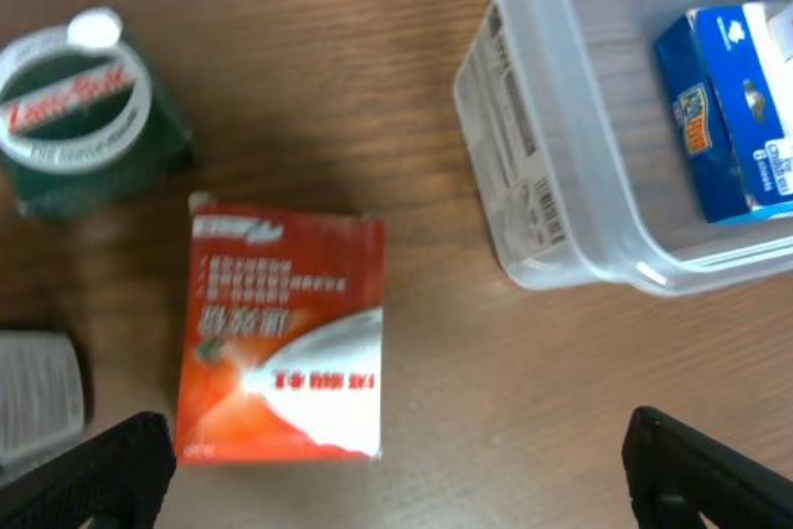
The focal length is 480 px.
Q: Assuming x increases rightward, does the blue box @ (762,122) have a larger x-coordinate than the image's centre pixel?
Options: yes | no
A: yes
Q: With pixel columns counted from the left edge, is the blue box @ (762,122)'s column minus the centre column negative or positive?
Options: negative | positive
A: positive
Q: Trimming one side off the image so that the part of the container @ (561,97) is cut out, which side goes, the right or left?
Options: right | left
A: right
